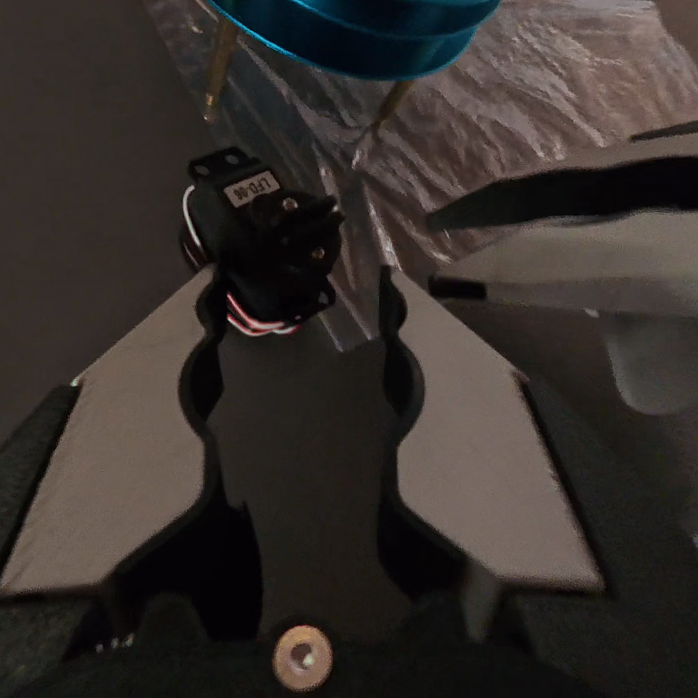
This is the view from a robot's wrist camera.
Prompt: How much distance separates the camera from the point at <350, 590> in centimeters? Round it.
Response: approx. 16 cm

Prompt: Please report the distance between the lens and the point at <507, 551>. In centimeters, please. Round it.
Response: approx. 7 cm

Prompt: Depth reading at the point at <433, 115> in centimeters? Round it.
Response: approx. 23 cm

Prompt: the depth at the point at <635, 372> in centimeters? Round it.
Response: approx. 14 cm

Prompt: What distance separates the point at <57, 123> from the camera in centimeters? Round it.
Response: approx. 16 cm

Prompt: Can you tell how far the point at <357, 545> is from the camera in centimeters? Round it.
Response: approx. 16 cm

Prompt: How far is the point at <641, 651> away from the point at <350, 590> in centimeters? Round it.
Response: approx. 11 cm

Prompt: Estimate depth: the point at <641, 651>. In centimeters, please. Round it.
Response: approx. 6 cm

